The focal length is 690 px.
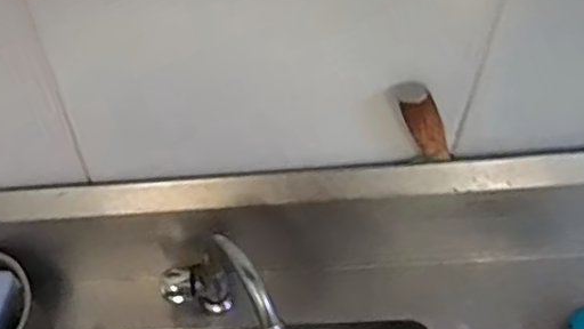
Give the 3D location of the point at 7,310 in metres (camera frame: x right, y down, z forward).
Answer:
(-0.327, 0.167, 0.749)

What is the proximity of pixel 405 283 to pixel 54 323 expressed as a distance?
442mm

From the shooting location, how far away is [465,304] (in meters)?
0.847

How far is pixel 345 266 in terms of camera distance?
867 mm

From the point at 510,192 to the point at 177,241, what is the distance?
380 mm

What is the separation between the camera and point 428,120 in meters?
0.700

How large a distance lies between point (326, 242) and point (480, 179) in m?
0.206

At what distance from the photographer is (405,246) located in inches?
33.59

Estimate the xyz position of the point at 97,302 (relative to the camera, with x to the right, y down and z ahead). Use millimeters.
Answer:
(-250, 176, 849)

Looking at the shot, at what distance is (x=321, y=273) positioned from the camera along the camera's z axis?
87.6 centimetres

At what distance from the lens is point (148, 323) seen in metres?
0.855

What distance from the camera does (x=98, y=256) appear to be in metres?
0.852

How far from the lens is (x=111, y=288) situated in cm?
85.5

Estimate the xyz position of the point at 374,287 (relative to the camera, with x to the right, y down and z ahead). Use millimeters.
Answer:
(101, 154, 860)

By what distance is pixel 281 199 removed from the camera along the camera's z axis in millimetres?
772
